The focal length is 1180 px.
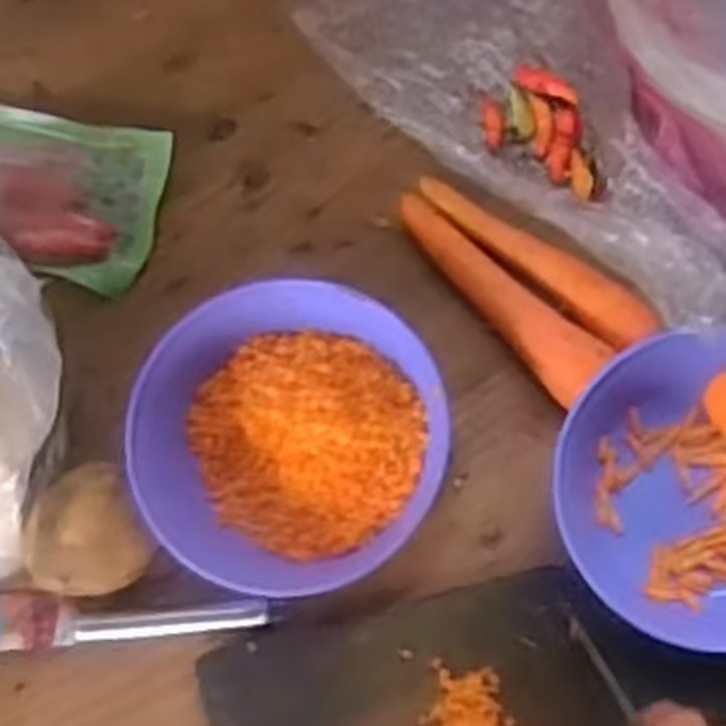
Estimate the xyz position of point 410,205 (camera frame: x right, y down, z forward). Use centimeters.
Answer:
(2.6, -8.3, 62.7)

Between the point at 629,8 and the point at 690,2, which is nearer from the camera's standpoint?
the point at 629,8

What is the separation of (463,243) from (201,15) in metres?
0.212

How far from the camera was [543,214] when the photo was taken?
600mm

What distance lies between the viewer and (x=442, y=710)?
0.541 meters

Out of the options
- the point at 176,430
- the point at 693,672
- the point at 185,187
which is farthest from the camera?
the point at 185,187

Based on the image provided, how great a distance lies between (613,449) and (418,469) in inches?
3.90

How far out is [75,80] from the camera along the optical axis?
26.87 inches

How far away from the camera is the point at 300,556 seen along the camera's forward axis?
57.4 cm

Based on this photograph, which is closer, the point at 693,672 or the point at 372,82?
the point at 693,672

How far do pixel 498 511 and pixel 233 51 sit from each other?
0.988ft

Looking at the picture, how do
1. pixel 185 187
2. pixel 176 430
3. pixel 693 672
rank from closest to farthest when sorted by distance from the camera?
pixel 693 672 < pixel 176 430 < pixel 185 187

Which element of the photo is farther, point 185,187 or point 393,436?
point 185,187

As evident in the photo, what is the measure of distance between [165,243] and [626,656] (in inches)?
12.66

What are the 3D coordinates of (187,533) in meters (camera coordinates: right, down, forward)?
(-0.083, 0.082, 0.563)

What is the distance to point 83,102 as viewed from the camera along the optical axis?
675mm

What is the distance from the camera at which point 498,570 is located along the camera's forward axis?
566 mm

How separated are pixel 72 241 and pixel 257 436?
0.152 m

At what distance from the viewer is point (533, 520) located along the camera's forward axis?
1.875 feet

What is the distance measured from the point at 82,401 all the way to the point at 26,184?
12.0 cm

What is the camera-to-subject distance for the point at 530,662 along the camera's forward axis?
0.554 meters

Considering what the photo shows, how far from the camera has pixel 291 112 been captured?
26.12 inches

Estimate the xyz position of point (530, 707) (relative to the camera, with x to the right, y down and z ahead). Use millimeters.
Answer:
(80, 164, 549)
